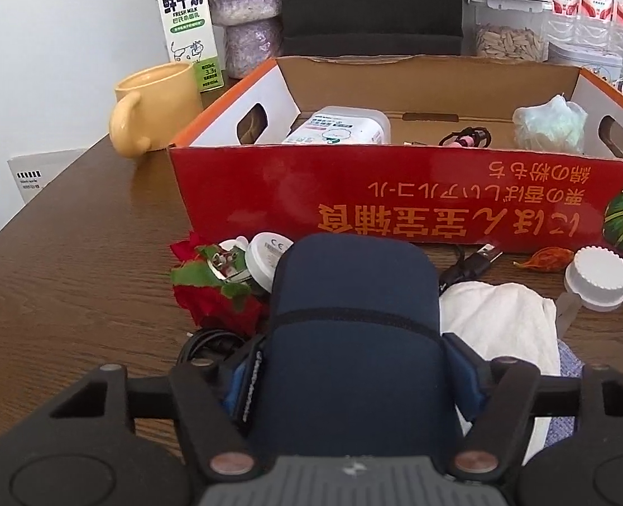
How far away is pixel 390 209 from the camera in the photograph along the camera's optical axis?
0.227m

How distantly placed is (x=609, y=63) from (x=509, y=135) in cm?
27.7

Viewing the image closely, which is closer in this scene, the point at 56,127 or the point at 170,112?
the point at 170,112

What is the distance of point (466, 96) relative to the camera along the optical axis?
383 mm

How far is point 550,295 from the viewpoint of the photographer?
0.204 metres

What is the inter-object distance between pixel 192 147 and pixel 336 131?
11.1 cm

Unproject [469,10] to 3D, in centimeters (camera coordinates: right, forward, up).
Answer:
(21.8, 49.2, 34.8)

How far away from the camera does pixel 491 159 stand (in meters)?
0.193

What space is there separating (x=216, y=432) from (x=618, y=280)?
218 mm

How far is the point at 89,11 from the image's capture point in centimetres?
68.6

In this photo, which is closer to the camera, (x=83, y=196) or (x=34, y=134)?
(x=83, y=196)

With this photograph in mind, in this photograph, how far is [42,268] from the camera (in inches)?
11.30

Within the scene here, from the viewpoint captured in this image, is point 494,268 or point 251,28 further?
point 251,28

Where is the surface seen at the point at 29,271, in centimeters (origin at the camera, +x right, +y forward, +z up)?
(-23.3, 28.6, -1.7)

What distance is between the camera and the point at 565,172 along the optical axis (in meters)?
0.188

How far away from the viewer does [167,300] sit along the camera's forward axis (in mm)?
243

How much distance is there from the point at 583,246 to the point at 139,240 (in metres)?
0.307
